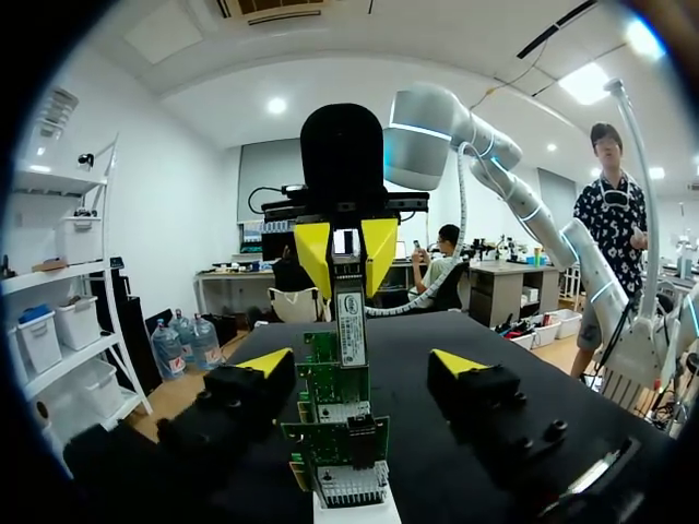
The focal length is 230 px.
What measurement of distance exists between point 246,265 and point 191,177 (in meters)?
1.36

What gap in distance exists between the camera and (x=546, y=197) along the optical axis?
3.23 meters

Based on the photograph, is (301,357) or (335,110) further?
(301,357)

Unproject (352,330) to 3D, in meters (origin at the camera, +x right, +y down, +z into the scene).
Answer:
(-0.004, 0.029, 0.104)

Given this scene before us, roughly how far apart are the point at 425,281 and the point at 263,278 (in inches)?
90.76

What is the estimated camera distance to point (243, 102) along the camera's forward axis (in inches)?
67.03

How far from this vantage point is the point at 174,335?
133.4 cm

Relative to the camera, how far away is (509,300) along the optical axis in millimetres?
1781

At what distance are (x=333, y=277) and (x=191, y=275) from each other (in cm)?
291.2

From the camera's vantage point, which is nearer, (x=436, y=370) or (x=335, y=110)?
(x=436, y=370)

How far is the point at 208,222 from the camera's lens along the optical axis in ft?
8.40

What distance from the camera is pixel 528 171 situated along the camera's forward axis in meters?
3.21

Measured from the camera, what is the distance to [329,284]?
0.10m

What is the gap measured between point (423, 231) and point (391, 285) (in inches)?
35.12

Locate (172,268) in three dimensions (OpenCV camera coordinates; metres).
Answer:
(-2.021, 0.011, 1.856)

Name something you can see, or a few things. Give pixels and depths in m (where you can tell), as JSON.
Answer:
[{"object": "optical module", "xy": [350, 316], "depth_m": 0.104}, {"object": "metal cage", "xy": [352, 480]}]

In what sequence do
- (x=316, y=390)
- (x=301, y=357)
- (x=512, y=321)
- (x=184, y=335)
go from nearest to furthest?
(x=316, y=390) → (x=301, y=357) → (x=184, y=335) → (x=512, y=321)

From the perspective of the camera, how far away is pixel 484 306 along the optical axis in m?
1.87
